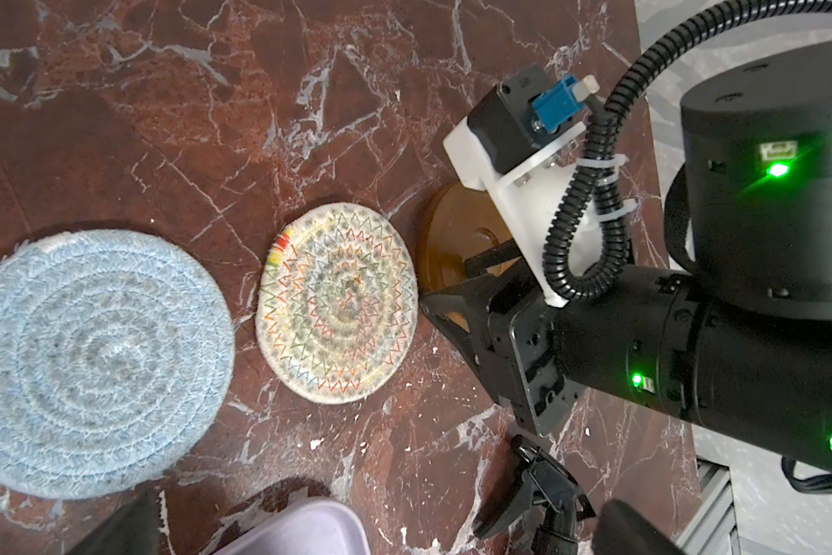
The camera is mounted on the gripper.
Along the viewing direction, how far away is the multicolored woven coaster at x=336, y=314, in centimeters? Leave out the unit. 25.8
